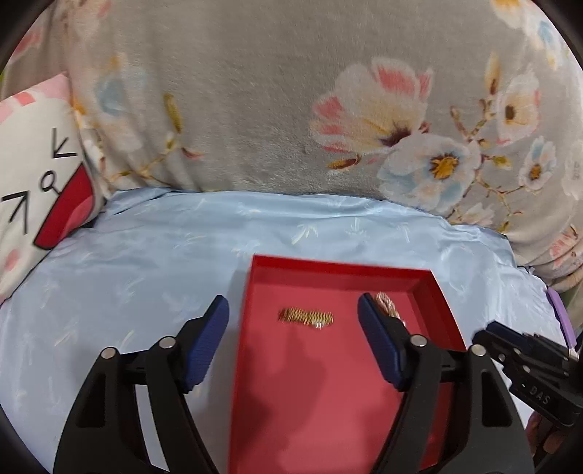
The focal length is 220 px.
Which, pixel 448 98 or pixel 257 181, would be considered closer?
pixel 448 98

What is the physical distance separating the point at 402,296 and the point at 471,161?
302 millimetres

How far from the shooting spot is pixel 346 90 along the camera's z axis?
0.854ft

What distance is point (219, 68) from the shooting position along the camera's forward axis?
0.233 m

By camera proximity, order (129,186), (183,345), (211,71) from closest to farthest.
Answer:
(183,345) → (211,71) → (129,186)

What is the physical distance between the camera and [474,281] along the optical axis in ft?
1.010

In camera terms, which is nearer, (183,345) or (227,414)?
(183,345)

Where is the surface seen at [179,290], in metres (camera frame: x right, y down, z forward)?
(-0.137, 0.065, 0.242)

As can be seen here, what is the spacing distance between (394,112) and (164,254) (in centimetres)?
38.9

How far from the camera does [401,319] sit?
0.255 meters

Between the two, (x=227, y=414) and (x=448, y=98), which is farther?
(x=448, y=98)

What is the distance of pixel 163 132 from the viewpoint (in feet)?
0.978

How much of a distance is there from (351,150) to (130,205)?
40.5 cm

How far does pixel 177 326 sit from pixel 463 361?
24.7cm

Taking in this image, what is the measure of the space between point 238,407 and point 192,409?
44mm

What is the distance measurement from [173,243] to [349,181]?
0.306m

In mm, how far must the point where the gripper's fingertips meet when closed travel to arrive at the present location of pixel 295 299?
137

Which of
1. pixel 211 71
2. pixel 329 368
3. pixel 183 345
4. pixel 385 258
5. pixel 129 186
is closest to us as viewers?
pixel 183 345

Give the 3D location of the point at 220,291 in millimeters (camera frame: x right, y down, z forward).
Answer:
(-85, 66, 252)

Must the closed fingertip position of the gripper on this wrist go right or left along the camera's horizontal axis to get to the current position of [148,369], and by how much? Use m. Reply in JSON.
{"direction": "left", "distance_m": 0.048}

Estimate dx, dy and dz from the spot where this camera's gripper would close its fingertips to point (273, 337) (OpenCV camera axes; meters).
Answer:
(-0.019, 0.072, 0.088)

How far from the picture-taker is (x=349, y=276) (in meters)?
0.267

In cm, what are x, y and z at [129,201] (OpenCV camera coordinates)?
(-30.9, -6.7, 34.2)

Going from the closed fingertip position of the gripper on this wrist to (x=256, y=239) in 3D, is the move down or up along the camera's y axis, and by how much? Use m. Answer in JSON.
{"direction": "up", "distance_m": 0.031}

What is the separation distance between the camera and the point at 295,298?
0.860 feet

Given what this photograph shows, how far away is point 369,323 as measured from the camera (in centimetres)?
9.7

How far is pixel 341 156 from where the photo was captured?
1.138 feet
